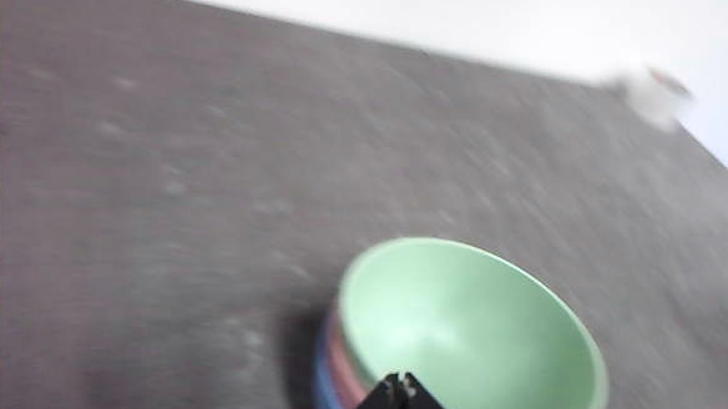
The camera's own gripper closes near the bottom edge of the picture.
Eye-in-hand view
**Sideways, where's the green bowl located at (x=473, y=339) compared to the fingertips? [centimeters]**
5.1 right

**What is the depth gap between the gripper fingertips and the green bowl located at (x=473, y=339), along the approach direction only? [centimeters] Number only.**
23.9

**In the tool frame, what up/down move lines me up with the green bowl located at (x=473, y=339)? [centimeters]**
10.7 down

